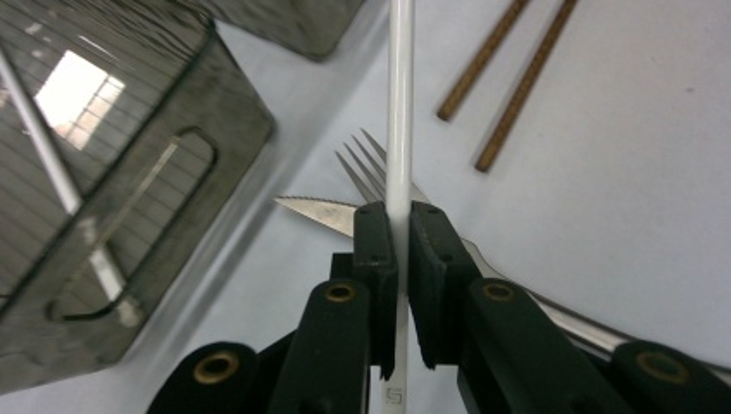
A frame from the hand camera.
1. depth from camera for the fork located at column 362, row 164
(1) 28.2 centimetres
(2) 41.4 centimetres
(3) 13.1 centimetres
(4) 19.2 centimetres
4
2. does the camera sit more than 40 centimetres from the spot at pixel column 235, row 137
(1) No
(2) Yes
1
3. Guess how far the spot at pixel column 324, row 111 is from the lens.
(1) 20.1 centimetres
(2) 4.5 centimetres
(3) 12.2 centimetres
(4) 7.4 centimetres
1
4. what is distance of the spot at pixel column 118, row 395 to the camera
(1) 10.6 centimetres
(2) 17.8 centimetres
2
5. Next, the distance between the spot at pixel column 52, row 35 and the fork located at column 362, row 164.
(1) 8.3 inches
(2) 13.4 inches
1
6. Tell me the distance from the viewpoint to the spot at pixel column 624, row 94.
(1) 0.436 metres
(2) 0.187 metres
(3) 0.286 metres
2
